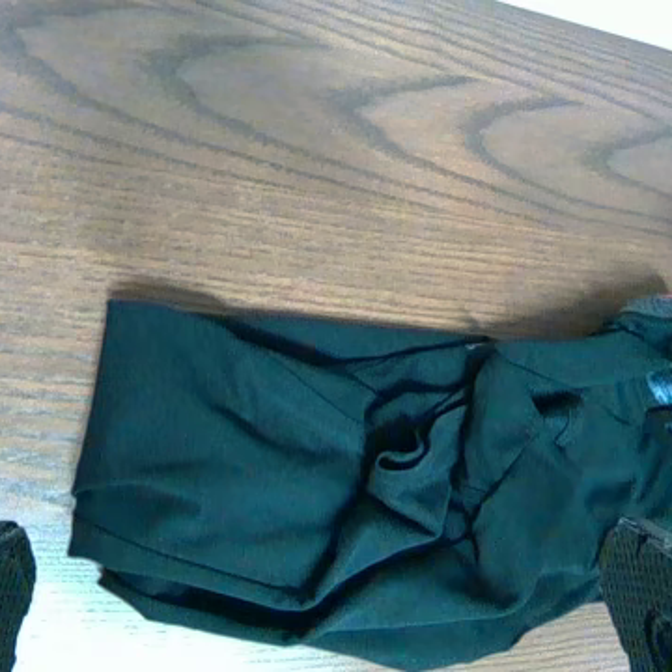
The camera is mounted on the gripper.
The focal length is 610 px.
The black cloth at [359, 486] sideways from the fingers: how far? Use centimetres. 2.3cm to the right
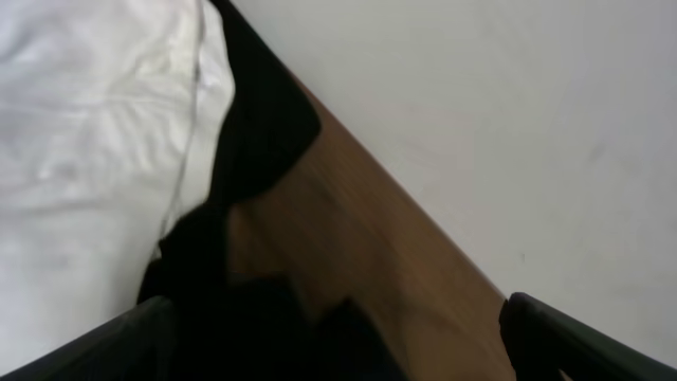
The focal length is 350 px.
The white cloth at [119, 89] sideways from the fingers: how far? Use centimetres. 12.1cm to the left
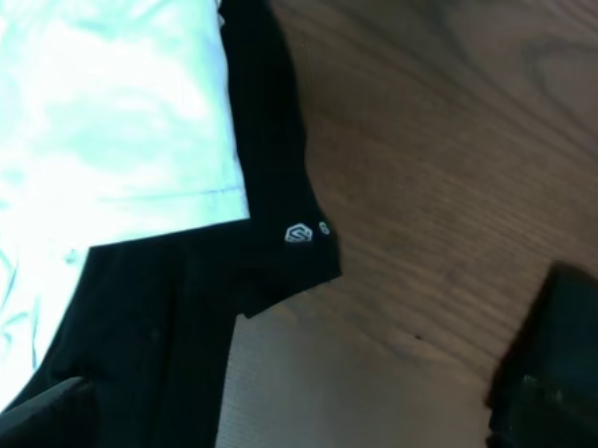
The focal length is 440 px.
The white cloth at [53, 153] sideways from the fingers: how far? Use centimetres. 15.5cm to the left
